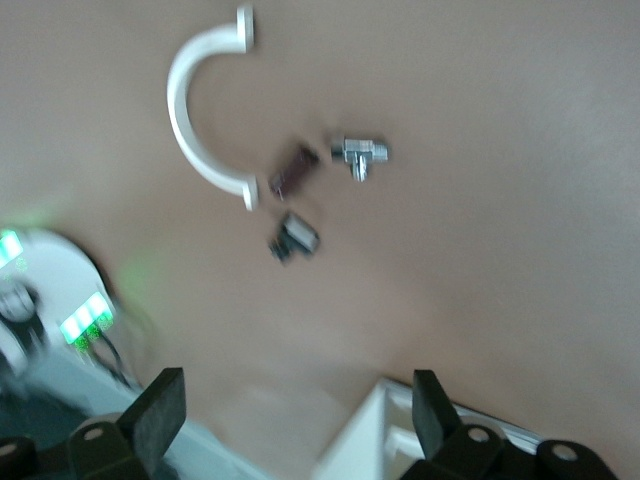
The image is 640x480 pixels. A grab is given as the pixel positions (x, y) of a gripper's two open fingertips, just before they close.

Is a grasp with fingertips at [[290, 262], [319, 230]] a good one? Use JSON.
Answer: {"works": true}

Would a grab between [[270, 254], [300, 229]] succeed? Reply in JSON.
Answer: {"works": false, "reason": "finger_hits_object"}

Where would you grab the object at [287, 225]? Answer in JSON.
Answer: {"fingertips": [[270, 229], [318, 252]]}

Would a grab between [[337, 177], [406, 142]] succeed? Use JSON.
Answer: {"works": true}

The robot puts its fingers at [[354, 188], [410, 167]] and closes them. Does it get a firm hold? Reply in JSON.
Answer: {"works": false, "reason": "misses"}

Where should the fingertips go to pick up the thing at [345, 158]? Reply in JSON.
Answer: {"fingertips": [[339, 167], [395, 136]]}

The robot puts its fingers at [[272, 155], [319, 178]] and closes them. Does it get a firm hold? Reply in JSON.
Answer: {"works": true}

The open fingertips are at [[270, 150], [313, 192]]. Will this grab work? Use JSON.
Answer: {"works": true}

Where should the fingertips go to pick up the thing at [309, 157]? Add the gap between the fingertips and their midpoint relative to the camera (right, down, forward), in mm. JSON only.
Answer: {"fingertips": [[279, 153], [310, 181]], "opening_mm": 47, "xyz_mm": [-31, -86, 436]}

